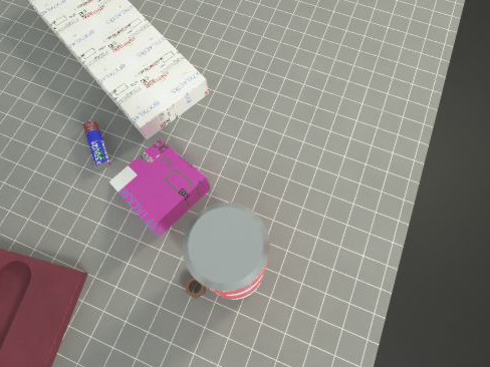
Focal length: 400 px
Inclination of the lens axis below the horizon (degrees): 72
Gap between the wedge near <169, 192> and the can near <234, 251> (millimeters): 43
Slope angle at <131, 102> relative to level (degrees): 0
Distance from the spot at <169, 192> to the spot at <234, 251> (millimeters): 140
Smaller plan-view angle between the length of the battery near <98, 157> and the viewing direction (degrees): 20
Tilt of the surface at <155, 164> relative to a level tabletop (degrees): 26
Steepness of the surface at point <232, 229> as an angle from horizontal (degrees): 0
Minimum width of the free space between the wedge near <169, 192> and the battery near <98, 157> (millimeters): 12
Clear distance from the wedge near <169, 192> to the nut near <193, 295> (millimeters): 49
